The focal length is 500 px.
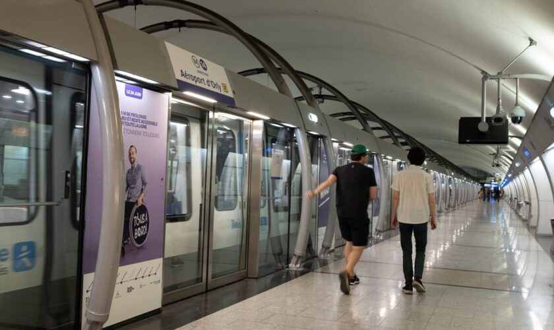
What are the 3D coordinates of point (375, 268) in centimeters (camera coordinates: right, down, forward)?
(165, 174, 835)

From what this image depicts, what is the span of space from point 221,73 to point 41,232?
9.43 feet

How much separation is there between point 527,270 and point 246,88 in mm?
5837

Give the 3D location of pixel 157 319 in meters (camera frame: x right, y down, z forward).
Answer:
(-1.21, 1.56, 5.05)

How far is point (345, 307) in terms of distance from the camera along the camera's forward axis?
18.4 ft

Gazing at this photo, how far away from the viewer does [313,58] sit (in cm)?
1253

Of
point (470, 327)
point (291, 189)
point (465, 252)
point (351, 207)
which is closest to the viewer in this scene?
point (470, 327)

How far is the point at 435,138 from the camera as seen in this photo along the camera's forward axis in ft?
105

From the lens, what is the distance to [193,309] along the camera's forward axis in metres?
5.46

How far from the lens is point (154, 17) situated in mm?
9297

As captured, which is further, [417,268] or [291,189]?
[291,189]

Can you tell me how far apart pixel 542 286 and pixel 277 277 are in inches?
150

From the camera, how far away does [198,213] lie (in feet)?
20.5

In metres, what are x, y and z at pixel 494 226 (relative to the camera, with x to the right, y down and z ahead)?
(8.29, 2.34, 18.98)

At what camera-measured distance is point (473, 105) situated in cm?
1559

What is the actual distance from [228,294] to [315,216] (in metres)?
3.84

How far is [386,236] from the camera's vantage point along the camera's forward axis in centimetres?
1452

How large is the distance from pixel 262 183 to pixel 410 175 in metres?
2.18

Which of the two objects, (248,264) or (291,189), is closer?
(248,264)

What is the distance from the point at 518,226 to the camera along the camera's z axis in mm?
19828

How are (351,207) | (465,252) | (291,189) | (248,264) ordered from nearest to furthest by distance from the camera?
1. (351,207)
2. (248,264)
3. (291,189)
4. (465,252)

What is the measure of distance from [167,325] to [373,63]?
954cm

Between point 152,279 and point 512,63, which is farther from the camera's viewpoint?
point 512,63
